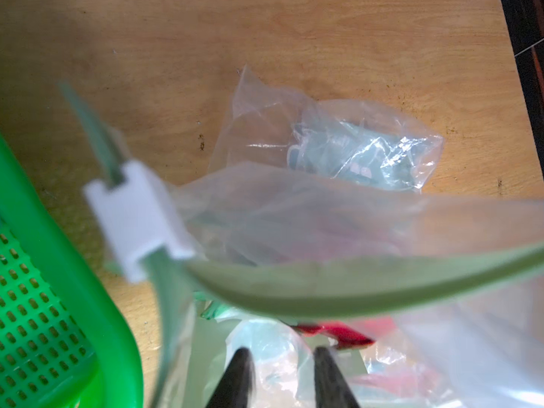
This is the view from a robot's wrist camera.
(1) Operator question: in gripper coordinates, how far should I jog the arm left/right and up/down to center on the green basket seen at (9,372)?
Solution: In the gripper's own frame, pointing the fingers straight at the green basket seen at (9,372) calls for a shift of 0.180 m left and 0.075 m down.
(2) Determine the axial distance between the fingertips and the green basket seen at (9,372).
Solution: 0.044 m.
